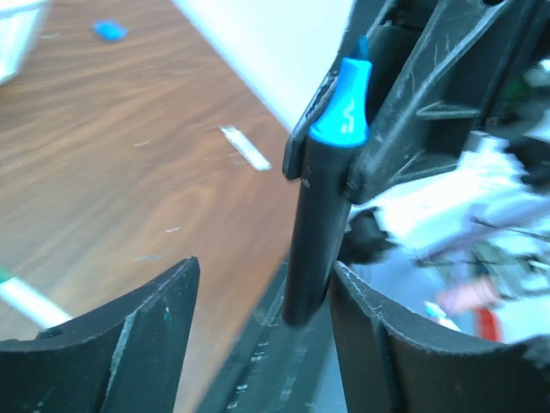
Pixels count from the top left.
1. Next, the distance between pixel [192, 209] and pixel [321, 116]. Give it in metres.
My estimate is 0.423 metres.
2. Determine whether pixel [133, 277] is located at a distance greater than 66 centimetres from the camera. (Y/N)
N.
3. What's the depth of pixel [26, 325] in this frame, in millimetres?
Somewhere near 308 millimetres.
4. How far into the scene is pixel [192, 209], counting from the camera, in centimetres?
It's 49.7 centimetres away.
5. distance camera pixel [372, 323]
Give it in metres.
Roughly 0.085 metres from the viewpoint.
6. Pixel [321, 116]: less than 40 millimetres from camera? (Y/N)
N.
